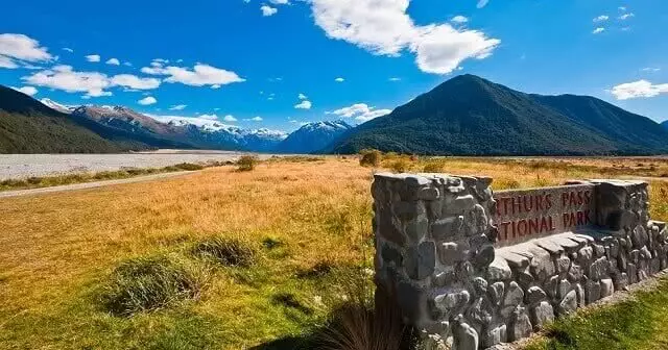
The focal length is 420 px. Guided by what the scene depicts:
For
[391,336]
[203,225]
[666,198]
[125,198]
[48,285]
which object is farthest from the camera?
[125,198]

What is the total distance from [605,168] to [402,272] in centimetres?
6523

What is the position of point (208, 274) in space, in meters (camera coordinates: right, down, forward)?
(-2.20, 1.74, 7.32)

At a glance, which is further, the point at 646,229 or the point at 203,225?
the point at 203,225

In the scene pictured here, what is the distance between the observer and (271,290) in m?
7.20

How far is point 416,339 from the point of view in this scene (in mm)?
4742

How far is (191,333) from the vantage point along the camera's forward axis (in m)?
5.54

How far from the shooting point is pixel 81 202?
20281mm

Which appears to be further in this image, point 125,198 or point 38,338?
point 125,198

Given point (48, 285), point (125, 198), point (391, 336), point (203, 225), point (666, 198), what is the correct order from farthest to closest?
point (125, 198) → point (666, 198) → point (203, 225) → point (48, 285) → point (391, 336)

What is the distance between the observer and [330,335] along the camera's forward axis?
16.6ft

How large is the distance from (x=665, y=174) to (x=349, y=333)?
5238cm

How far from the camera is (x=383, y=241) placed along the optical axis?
534 centimetres

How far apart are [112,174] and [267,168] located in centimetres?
1619

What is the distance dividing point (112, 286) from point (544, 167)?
48.1 meters

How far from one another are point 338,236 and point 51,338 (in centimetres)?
627

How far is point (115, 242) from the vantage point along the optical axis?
10.5 m

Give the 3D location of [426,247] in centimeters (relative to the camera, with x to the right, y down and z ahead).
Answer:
(105, 82, 477)

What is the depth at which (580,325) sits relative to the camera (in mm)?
6074

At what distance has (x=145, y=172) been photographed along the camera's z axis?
169ft

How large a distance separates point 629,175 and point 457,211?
1814 inches

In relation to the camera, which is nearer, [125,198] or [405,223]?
[405,223]

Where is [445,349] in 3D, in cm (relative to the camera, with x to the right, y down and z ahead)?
(128, 201, 482)
